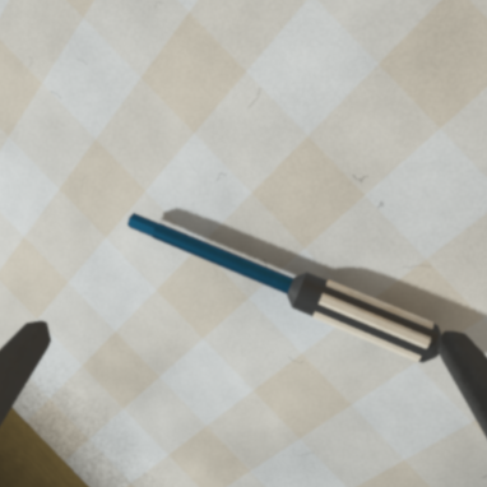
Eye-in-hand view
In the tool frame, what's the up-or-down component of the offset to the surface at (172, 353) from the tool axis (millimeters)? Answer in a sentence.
Move 54 mm down.
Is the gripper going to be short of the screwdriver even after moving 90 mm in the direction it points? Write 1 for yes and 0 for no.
0
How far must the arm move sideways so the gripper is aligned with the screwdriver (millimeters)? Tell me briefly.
Probably 23 mm right.
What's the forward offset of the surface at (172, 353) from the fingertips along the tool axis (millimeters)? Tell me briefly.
About 58 mm, forward only.
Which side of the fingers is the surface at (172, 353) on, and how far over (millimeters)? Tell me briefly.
Should be 27 mm left.
